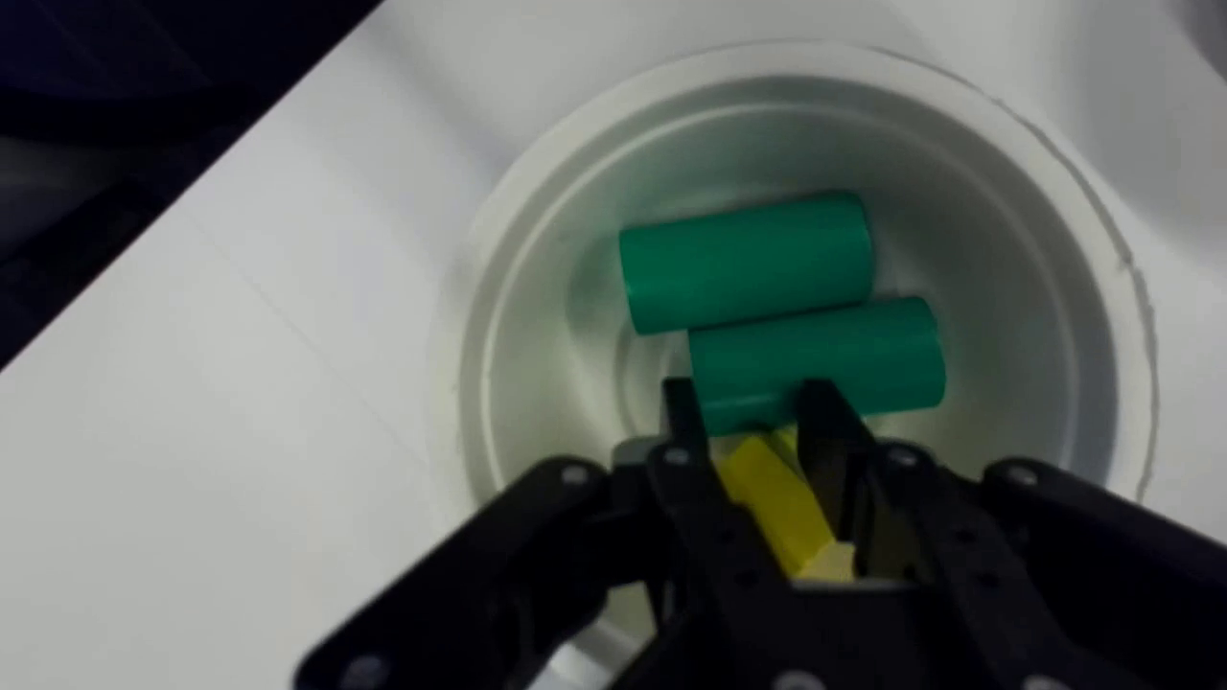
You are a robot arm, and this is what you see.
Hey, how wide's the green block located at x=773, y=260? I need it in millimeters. 29
